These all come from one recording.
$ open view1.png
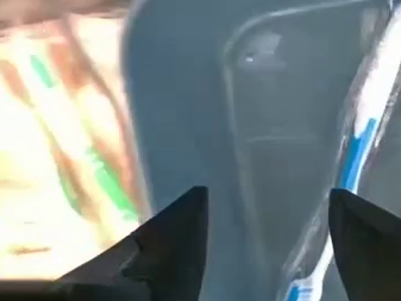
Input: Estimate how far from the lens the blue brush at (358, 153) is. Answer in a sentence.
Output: The depth is 19 cm.
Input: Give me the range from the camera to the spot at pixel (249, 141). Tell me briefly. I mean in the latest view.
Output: Roughly 21 cm from the viewpoint.
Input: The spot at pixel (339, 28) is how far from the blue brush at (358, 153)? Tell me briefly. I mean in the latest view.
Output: Somewhere around 6 cm.
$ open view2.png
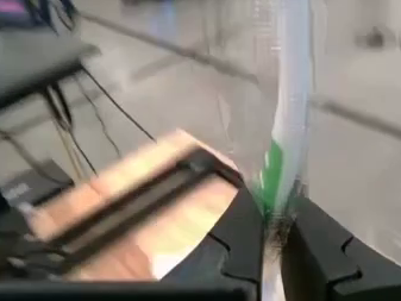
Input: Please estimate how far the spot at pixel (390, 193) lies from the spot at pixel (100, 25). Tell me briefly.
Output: roughly 342 cm
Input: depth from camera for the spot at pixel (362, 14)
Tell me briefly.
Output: Depth: 320 cm.
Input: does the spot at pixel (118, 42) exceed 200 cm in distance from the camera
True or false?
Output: true
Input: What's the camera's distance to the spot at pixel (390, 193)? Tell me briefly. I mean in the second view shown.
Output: Somewhere near 163 cm.
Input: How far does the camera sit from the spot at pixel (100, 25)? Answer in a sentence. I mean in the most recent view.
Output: The camera is 407 cm from the spot at pixel (100, 25).
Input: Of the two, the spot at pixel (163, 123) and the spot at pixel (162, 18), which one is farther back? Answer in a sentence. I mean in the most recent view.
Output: I'd go with the spot at pixel (162, 18).
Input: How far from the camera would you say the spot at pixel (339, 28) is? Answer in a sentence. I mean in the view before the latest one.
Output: That's 18 cm.
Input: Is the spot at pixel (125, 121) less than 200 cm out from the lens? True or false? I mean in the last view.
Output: false
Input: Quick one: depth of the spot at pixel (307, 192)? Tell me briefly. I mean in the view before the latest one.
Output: 21 cm from the camera.
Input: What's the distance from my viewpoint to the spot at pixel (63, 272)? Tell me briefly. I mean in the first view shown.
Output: About 27 cm from the camera.
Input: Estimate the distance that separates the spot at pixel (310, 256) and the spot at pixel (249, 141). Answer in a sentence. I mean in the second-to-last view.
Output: They're about 7 cm apart.
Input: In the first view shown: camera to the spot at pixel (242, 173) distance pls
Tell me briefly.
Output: Roughly 21 cm.
